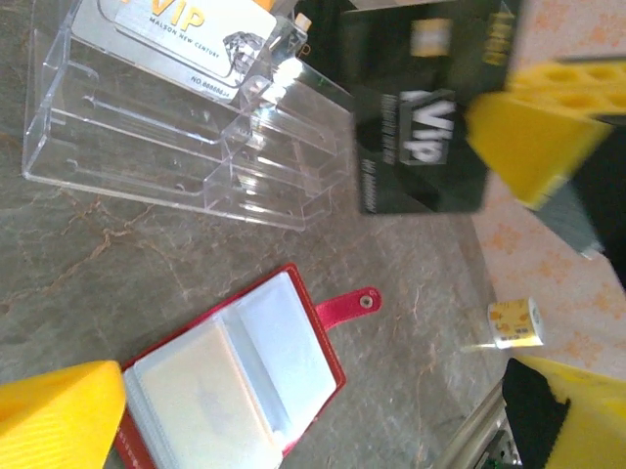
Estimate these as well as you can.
How far apart sideways are the gripper tips and the red cover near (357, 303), and in what direction in millimeters? No need to be exact. Leave out the unit. Count left as positive.
Answer: -34
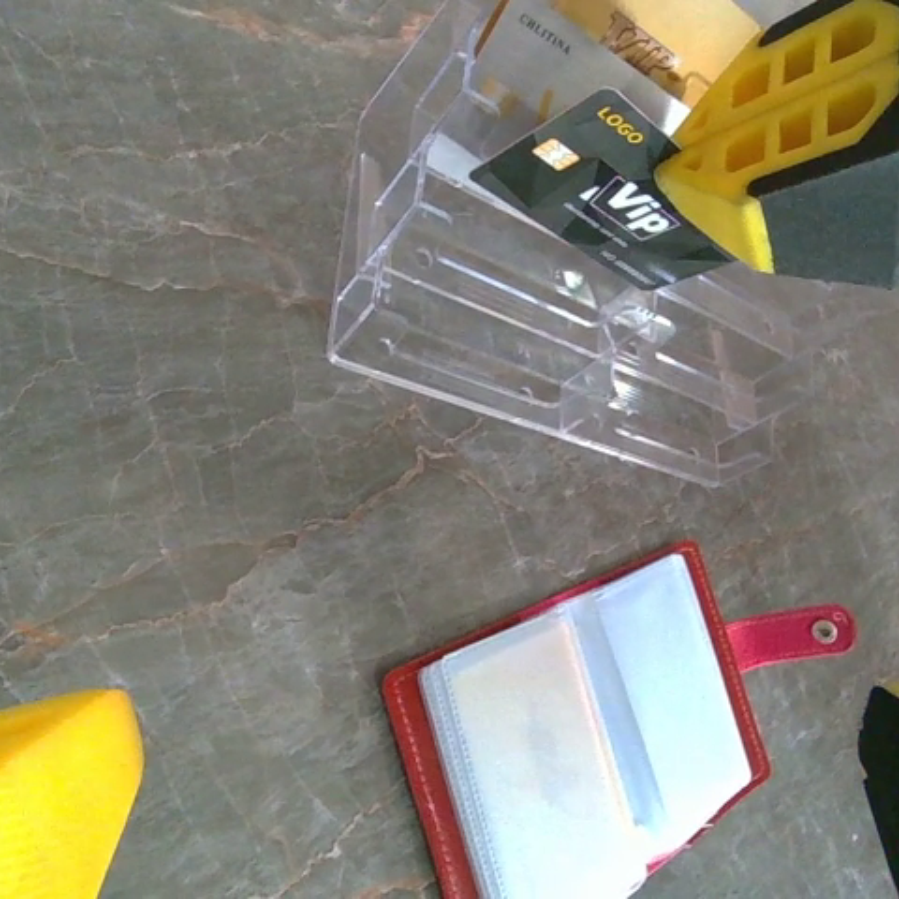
How far apart sideways are the gripper tips and the dark VIP card, and in what direction in millimeters? No need to be exact. Leave out the unit. Positive means left.
Answer: -23
